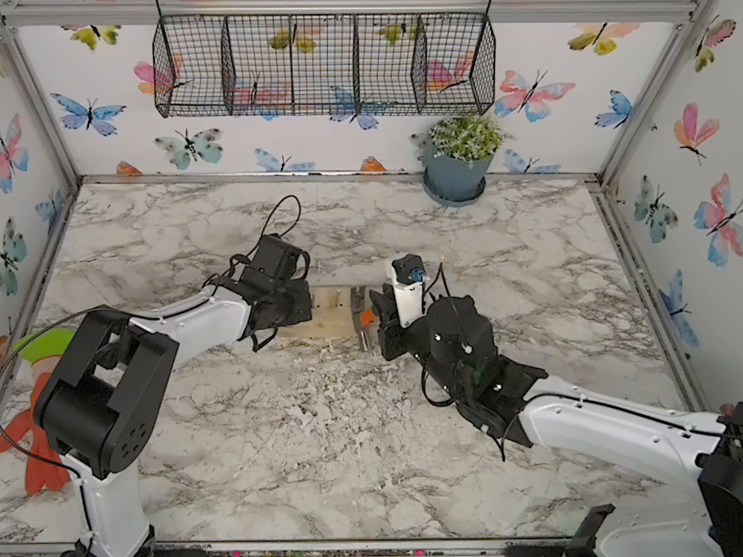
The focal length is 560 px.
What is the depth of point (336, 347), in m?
0.979
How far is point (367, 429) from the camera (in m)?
0.888
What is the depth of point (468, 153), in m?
1.086
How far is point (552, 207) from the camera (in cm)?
118.7
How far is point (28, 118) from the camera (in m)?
1.091
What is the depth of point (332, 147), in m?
1.207
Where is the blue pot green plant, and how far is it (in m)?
(468, 143), 1.072 m
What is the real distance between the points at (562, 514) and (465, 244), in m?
0.501
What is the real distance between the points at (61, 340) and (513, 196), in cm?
94.0
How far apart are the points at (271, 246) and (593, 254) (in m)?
0.694
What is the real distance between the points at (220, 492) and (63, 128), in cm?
78.5
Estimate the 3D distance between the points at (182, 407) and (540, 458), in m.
0.564
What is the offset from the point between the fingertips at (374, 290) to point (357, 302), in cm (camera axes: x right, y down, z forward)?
-1.5, 3.3, 12.7
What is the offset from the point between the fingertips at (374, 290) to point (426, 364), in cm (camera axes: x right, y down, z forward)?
5.1, 7.9, -13.0
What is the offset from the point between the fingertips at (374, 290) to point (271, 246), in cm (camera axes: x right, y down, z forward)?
-14.8, -6.5, -5.2
